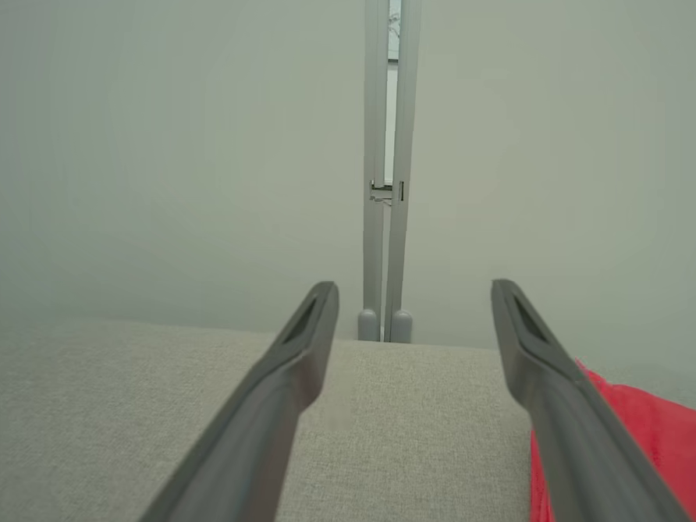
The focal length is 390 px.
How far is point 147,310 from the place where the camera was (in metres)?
0.854

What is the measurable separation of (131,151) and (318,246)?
0.370 metres

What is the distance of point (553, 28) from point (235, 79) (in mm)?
508

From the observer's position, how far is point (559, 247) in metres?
0.648

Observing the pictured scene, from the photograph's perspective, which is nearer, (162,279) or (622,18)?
(622,18)

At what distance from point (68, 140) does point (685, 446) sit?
3.146ft

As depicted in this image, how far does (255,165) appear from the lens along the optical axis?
70.7 centimetres

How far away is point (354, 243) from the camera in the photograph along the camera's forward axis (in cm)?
72.8

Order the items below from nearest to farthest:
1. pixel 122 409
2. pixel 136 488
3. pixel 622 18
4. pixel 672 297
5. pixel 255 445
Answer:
1. pixel 255 445
2. pixel 136 488
3. pixel 122 409
4. pixel 622 18
5. pixel 672 297

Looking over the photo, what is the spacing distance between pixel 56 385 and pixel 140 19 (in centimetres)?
56.8

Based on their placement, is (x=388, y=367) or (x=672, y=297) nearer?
(x=388, y=367)

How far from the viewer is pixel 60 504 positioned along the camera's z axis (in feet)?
0.899

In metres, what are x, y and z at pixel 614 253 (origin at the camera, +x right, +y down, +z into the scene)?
(0.471, -0.012, 0.625)

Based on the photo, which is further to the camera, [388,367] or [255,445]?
[388,367]

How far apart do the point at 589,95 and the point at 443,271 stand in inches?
14.88

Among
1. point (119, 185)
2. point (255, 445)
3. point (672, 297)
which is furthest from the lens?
point (119, 185)

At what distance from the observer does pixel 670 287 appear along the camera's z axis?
618 millimetres

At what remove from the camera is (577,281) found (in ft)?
2.157

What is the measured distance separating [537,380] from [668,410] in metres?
0.293

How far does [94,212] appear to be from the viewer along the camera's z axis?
79.5 centimetres

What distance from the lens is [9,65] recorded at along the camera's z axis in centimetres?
71.1

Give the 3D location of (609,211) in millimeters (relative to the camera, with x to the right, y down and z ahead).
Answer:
(448, -84, 606)

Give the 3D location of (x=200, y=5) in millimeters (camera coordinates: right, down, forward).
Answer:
(-228, -400, 626)
